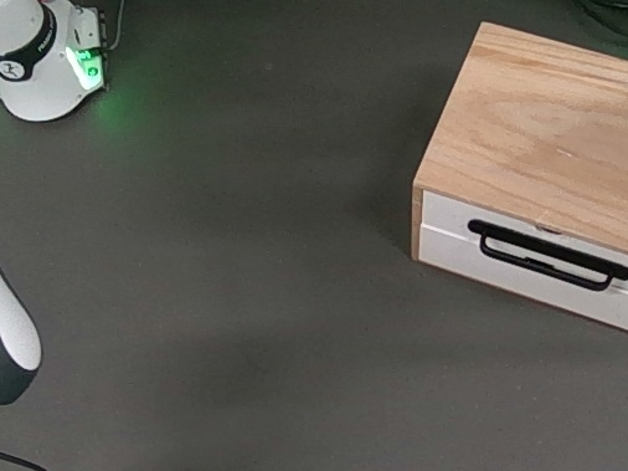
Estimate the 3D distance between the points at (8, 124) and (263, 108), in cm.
40.1
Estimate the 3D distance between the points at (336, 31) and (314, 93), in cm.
12.4
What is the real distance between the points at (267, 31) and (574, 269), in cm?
65.3
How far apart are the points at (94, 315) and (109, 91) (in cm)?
38.2
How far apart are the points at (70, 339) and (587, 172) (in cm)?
72.5
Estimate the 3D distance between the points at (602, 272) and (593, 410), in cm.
20.2
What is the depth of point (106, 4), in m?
1.336
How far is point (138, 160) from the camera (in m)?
1.233
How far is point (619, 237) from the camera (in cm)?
92.2
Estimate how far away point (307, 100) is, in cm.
124.9
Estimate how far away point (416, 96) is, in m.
1.244
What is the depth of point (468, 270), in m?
1.100
